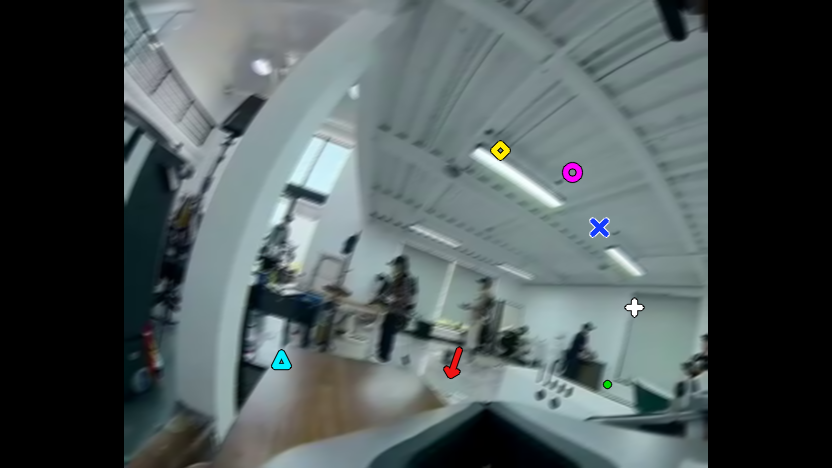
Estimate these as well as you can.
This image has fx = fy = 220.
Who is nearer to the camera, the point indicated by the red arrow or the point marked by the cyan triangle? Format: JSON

{"answer": "point marked by the cyan triangle"}

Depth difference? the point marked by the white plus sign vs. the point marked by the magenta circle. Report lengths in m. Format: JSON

{"answer_m": 0.69}

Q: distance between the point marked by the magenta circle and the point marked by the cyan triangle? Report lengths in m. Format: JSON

{"answer_m": 2.88}

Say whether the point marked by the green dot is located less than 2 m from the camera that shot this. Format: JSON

{"answer": false}

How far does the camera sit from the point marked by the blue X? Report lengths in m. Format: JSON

{"answer_m": 2.65}

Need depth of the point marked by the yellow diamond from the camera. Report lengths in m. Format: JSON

{"answer_m": 2.38}

